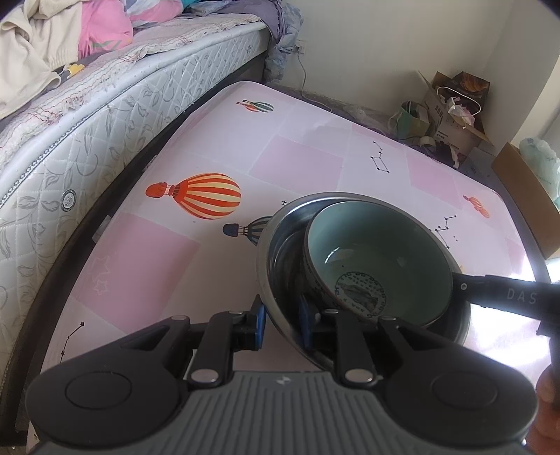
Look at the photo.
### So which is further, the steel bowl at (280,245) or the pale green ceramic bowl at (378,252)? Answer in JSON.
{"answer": "pale green ceramic bowl"}

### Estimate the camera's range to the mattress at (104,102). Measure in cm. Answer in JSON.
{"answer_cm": 36.8}

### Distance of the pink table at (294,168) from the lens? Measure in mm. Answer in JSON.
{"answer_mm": 304}

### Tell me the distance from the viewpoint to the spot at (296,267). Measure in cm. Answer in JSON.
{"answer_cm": 17.2}

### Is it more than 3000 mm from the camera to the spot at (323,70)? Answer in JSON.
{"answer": false}

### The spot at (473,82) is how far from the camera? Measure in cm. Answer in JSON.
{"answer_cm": 101.3}

